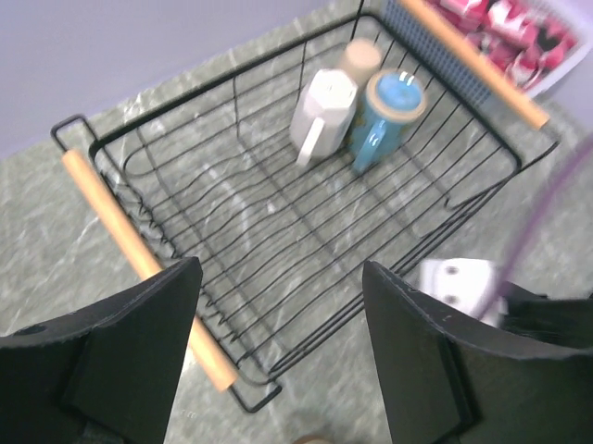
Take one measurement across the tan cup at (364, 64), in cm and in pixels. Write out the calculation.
Physical span ≈ 5.3 cm
Edge pixels: (344, 50), (375, 72)
Span in the image = √((375 - 344)² + (72 - 50)²) = 38 px
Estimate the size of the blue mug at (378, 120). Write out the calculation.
Physical span ≈ 13.7 cm
Edge pixels: (354, 155), (412, 74)
Span in the image = √((412 - 354)² + (155 - 74)²) = 100 px
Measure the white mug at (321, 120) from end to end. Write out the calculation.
Physical span ≈ 13.2 cm
Edge pixels: (306, 164), (339, 69)
Span in the image = √((339 - 306)² + (164 - 69)²) = 101 px
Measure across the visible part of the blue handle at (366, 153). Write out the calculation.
Physical span ≈ 8.3 cm
Edge pixels: (357, 172), (383, 121)
Span in the image = √((383 - 357)² + (172 - 121)²) = 57 px
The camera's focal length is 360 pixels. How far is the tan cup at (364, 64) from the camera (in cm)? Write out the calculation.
Distance = focal length × physical span / span in the image = 360 × 5.3 / 38 = 50.2 cm
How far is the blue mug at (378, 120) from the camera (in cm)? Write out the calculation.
Distance = focal length × physical span / span in the image = 360 × 13.7 / 100 = 49.3 cm
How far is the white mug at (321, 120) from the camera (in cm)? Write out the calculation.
Distance = focal length × physical span / span in the image = 360 × 13.2 / 101 = 47.0 cm
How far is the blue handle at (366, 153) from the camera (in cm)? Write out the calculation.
Distance = focal length × physical span / span in the image = 360 × 8.3 / 57 = 52.4 cm
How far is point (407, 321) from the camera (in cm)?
9.3
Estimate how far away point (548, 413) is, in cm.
4.7
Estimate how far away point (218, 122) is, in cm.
58.6
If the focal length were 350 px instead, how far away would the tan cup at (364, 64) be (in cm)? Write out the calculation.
Distance = focal length × physical span / span in the image = 350 × 5.3 / 38 = 48.8 cm
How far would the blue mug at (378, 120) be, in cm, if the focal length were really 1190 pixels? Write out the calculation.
Distance = focal length × physical span / span in the image = 1190 × 13.7 / 100 = 163.0 cm
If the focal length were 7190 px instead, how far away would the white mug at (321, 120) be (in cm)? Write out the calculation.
Distance = focal length × physical span / span in the image = 7190 × 13.2 / 101 = 939.7 cm
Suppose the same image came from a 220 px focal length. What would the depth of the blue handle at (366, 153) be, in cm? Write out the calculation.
Distance = focal length × physical span / span in the image = 220 × 8.3 / 57 = 32.0 cm
